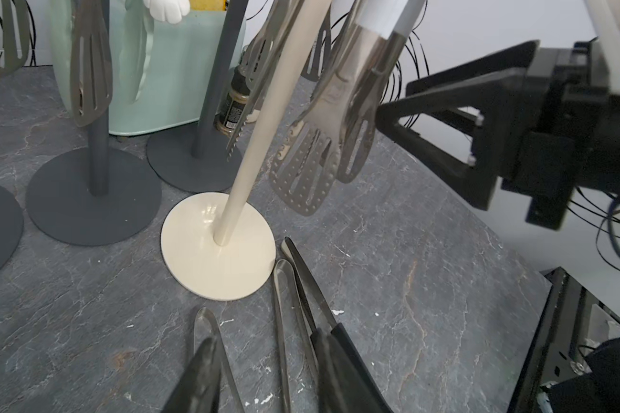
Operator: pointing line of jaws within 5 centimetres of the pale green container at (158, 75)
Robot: No
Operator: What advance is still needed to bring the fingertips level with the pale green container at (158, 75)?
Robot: 0.345 metres
